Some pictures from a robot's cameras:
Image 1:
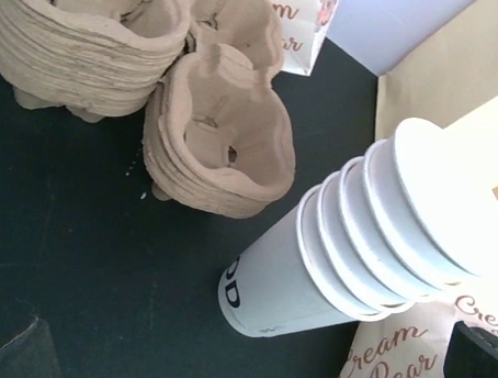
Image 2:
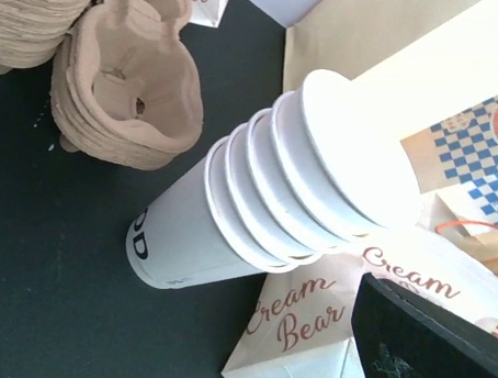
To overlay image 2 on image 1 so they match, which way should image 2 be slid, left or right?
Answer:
right
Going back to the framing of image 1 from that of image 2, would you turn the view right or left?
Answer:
left
